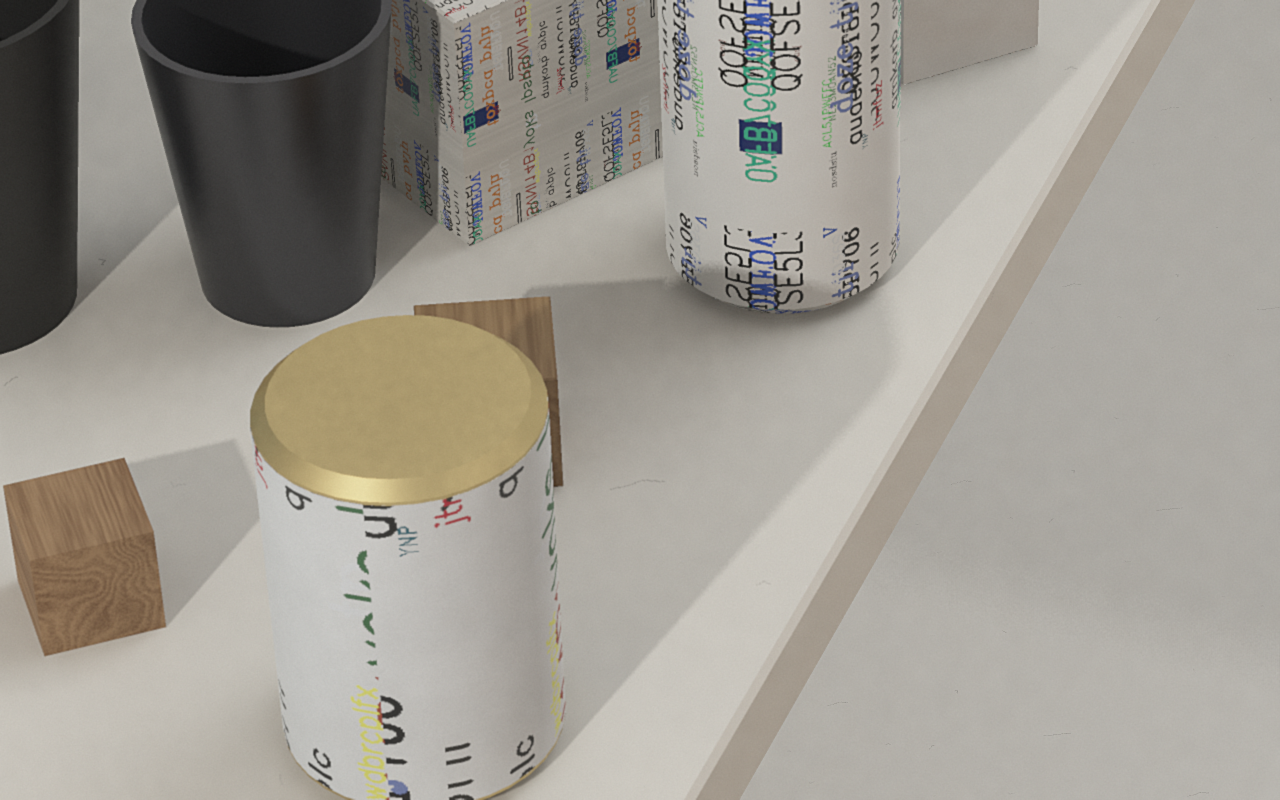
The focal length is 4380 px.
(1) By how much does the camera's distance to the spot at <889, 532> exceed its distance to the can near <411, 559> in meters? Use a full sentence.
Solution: Relative to the can near <411, 559>, the spot at <889, 532> is further back by 0.18 metres.
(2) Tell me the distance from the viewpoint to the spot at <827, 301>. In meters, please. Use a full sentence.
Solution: The camera is separated from the spot at <827, 301> by 1.28 metres.
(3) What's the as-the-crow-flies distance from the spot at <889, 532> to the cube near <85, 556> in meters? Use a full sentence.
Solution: In the real scene, the spot at <889, 532> and the cube near <85, 556> are separated by 0.23 metres, point to point.
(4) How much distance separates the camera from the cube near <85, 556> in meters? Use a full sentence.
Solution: Looking through the camera, the cube near <85, 556> is about 1.16 metres away.
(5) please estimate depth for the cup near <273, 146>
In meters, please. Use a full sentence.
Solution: In camera coordinates, the cup near <273, 146> has a depth of 1.24 metres.
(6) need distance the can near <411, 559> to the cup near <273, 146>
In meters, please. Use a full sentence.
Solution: Measured in 3D, the distance from the can near <411, 559> to the cup near <273, 146> is 0.21 metres.
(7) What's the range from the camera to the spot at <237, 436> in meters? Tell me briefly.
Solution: The depth of the spot at <237, 436> is 1.25 metres.
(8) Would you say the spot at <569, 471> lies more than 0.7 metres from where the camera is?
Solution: yes
